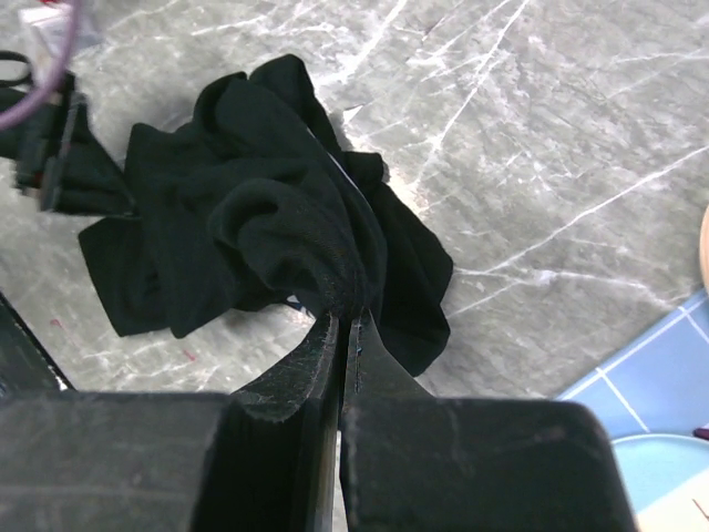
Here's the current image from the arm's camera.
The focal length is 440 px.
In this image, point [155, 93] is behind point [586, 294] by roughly 9 cm.
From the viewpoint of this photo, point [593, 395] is 36 cm away.
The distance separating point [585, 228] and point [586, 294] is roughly 6 cm.
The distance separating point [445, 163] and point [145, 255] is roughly 30 cm.
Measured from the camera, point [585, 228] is 37 cm away.
